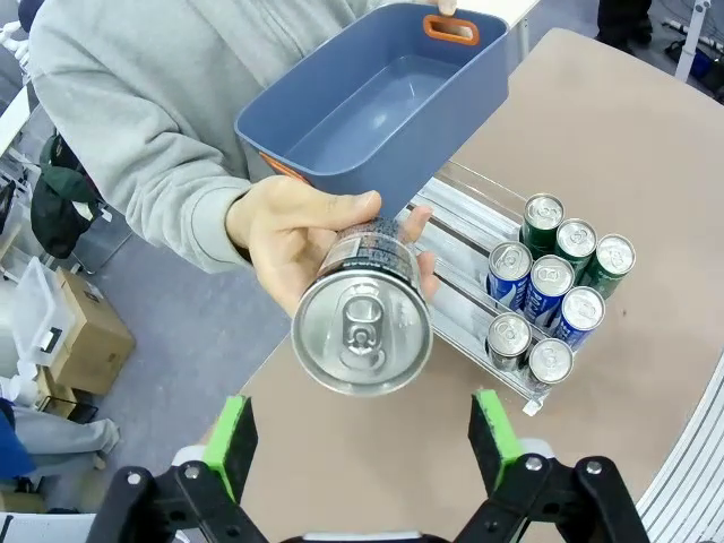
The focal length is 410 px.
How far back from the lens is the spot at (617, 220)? About 570 millimetres.
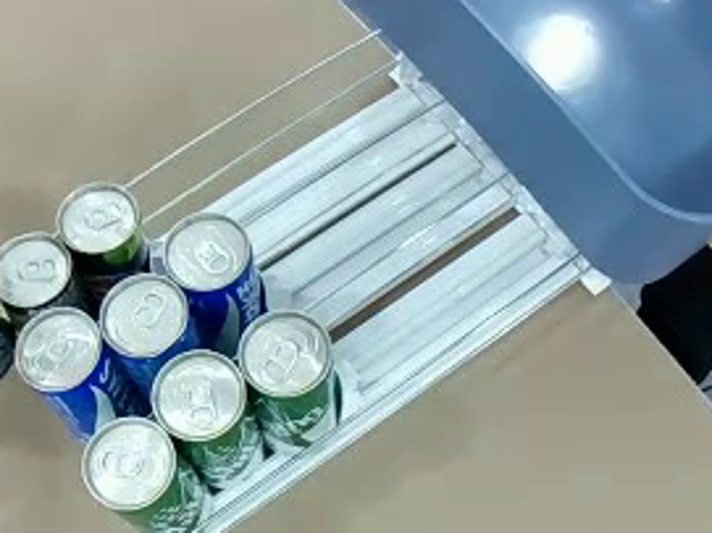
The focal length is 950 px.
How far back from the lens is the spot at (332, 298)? About 676 millimetres.
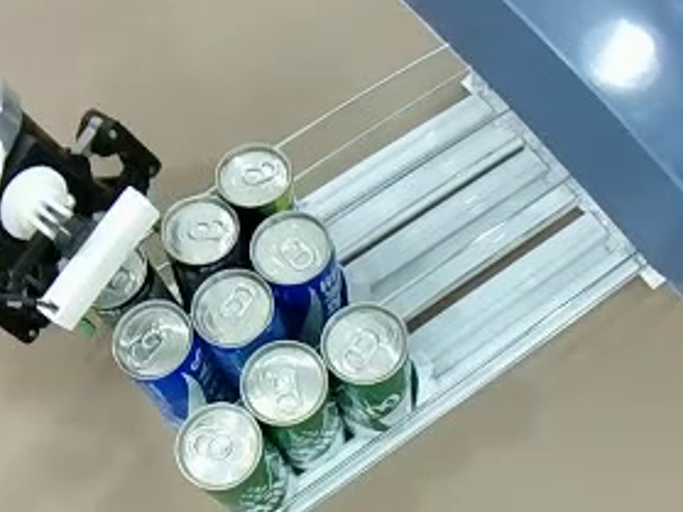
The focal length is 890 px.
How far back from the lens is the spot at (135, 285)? About 566 millimetres.
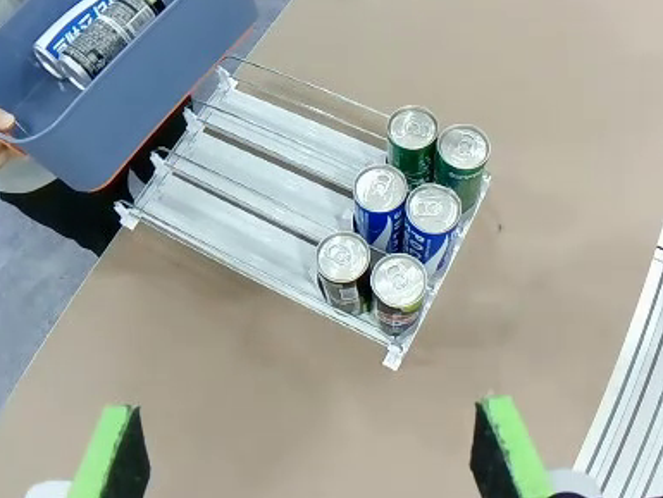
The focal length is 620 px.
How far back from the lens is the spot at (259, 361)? About 668 millimetres.
